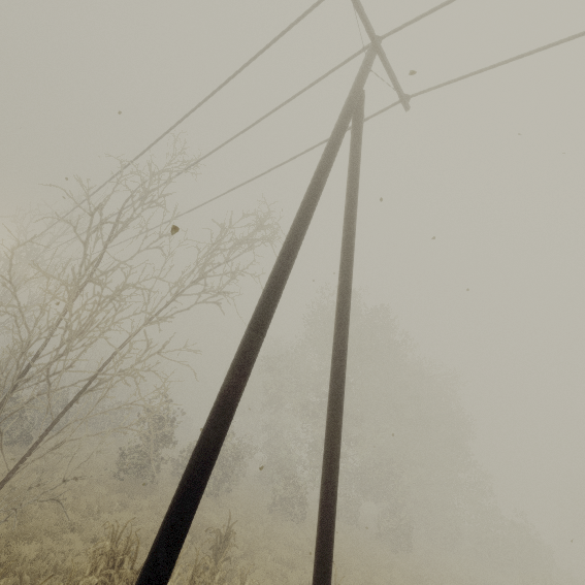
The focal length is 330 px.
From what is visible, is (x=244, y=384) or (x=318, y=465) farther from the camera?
(x=318, y=465)

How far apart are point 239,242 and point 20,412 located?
1386 cm

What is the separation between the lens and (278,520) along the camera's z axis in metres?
18.9

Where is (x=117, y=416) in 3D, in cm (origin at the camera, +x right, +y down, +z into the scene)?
(-1336, 936, 2537)

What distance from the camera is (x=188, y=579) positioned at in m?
7.36

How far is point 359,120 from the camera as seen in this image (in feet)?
19.6

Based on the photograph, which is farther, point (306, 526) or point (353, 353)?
point (353, 353)

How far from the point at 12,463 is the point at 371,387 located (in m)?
25.3

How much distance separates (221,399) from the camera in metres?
3.61

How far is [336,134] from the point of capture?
542cm

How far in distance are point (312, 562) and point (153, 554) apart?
14.8 metres

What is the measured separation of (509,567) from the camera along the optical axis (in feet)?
99.3

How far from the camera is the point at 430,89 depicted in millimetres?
7007

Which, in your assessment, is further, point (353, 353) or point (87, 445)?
point (353, 353)

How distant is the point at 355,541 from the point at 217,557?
13.7m

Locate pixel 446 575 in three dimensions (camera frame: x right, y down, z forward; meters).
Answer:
(8.61, 15.79, 19.44)

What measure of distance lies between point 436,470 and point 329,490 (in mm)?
31219

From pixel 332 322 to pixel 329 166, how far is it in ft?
86.2

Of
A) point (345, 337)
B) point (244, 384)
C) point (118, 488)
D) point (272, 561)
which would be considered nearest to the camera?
point (244, 384)

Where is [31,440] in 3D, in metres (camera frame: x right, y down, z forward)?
(-12.41, 6.97, 15.83)

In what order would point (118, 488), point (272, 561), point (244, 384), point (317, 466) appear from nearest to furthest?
point (244, 384), point (272, 561), point (118, 488), point (317, 466)

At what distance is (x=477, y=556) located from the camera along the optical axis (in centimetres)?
2785
